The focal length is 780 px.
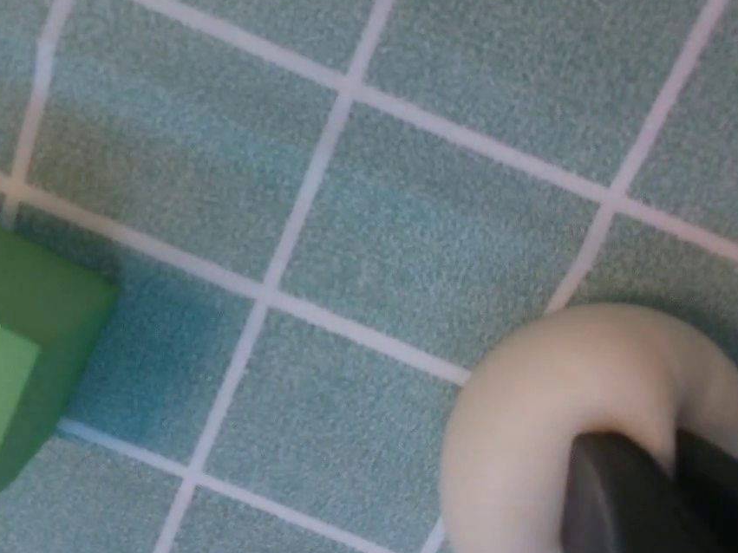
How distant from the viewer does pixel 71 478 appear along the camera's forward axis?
15.5 centimetres

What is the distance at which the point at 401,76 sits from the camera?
0.442 feet

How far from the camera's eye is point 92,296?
13.6 cm

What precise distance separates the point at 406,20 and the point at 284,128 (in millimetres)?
27

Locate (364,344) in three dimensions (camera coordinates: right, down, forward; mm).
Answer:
(-1, 13, 146)

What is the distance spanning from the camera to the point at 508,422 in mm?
113

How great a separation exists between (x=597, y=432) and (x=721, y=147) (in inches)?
2.31

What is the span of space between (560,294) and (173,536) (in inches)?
3.55

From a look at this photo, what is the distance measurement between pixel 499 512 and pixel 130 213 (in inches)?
3.24

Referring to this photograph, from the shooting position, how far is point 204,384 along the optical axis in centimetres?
14.9

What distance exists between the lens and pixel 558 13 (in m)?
0.132

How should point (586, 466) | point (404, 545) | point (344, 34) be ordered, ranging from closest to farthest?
point (586, 466), point (344, 34), point (404, 545)

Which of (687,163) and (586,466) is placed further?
(687,163)

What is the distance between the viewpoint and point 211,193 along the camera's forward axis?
0.461 ft

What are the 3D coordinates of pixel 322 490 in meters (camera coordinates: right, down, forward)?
(-0.009, 0.042, 0.153)

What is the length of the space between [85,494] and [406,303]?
0.076 meters

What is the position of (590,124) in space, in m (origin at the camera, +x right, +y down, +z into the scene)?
(0.037, -0.025, 0.135)

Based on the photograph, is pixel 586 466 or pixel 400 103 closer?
pixel 586 466

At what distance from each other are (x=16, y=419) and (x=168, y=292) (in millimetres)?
37

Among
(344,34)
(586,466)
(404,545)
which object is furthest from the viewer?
(404,545)

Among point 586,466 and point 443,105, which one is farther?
point 443,105

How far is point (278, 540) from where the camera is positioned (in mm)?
156

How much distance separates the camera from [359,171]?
13.8 cm
